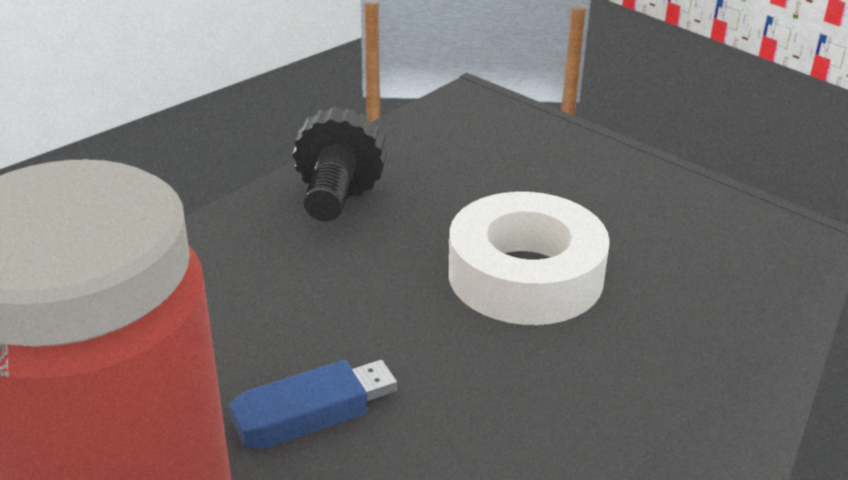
The physical width of the roll of tape comes out to 5.7 cm.
A grasp on the USB stick requires a jaw opening of about 1.9 cm.
Lengthwise, the USB stick comes in at around 5.4 cm.
Of the USB stick and the bolt, the camera is closer to the USB stick.
Going straight from the USB stick at pixel (308,402) to the roll of tape at pixel (522,280) covers 8.9 cm.
